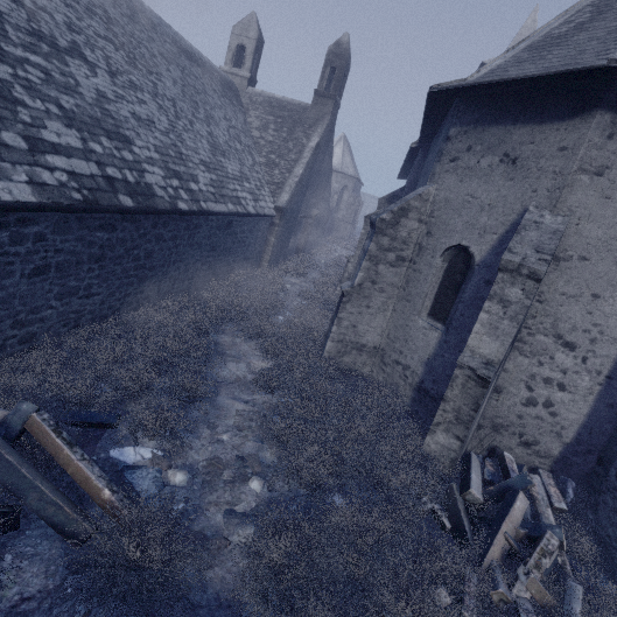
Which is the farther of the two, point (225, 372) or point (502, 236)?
point (225, 372)

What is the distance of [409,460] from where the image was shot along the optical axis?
265 inches

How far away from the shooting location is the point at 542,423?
23.7 feet

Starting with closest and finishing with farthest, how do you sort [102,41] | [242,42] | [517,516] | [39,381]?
[517,516], [39,381], [102,41], [242,42]

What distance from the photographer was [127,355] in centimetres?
699

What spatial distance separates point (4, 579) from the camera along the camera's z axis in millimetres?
3653

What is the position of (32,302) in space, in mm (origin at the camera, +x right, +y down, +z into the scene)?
(-4516, -114, 6310)

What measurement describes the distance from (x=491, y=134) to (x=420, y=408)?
243 inches

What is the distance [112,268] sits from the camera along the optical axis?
7.87m

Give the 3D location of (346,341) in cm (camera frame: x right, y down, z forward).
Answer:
(101, 82, 966)

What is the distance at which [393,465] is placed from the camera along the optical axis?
20.6 feet

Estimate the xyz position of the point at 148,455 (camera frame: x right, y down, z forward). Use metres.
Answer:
(-2.22, 2.03, 5.43)

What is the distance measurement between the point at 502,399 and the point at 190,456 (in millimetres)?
5766

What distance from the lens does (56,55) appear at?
761 centimetres

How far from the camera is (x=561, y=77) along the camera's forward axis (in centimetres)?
607

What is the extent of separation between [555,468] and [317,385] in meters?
4.99

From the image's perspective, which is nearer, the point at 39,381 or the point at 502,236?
the point at 39,381

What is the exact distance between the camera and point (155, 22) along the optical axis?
14.5 m

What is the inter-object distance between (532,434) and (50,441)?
7.97m

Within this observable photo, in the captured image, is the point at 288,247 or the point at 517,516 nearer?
the point at 517,516

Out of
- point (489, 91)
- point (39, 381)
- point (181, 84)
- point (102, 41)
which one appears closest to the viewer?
point (39, 381)

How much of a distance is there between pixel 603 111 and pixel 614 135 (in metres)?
0.44

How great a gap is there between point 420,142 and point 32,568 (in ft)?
50.1
